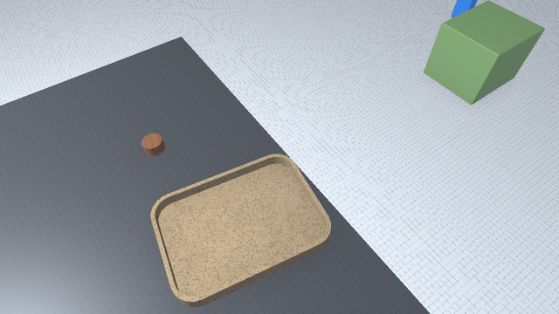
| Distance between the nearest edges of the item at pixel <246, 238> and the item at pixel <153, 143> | 11.7 cm |
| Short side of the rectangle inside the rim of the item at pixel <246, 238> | 18.1 cm |
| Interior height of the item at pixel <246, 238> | 2.1 cm |
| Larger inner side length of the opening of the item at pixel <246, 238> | 25.1 cm |
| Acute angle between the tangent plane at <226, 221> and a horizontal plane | 0 deg |
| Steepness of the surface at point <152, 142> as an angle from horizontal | 1 deg |
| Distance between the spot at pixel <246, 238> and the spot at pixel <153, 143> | 27.1 cm |
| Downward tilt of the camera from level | 53 deg |
